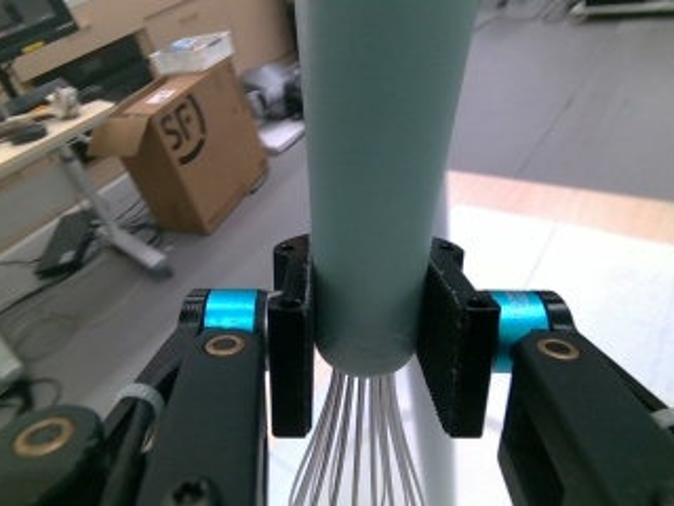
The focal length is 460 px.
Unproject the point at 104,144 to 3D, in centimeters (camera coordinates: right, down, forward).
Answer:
(-81.1, -37.8, 155.8)

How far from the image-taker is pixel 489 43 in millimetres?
2741

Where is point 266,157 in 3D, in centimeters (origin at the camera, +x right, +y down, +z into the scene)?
(-35.0, -47.4, 225.0)

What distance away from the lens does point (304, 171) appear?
2.07 metres

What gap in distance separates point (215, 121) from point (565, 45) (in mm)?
1946

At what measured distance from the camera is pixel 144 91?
66.80 inches

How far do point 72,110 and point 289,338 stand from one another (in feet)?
4.84

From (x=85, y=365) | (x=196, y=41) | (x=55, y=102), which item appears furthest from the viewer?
(x=196, y=41)

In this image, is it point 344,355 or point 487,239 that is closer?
point 344,355

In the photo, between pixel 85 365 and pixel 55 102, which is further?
pixel 85 365

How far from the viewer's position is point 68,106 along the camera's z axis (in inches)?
50.23

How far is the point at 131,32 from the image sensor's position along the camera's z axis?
2257mm

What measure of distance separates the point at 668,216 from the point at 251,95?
2.10 meters

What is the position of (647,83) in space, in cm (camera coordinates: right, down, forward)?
(134.2, -73.4, 200.9)

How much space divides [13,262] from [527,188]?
219.5cm

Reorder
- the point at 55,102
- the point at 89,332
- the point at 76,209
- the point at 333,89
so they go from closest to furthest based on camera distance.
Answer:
the point at 333,89
the point at 55,102
the point at 89,332
the point at 76,209

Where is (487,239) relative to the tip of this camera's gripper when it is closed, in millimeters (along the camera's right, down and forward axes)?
(176, -24, 446)

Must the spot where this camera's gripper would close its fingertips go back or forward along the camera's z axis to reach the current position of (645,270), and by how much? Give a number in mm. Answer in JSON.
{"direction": "forward", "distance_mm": 363}

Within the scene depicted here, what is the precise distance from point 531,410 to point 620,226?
57.6cm

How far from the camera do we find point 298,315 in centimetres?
7.9

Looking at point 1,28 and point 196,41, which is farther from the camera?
point 196,41

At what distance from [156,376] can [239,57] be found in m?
2.97

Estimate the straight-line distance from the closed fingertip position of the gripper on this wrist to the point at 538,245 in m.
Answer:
0.48

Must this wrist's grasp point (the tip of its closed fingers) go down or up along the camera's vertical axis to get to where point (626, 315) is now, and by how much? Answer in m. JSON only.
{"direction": "down", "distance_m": 0.052}

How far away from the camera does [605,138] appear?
5.810ft

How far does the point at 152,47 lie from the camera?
2.31m

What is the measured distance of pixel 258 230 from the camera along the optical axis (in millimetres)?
1797
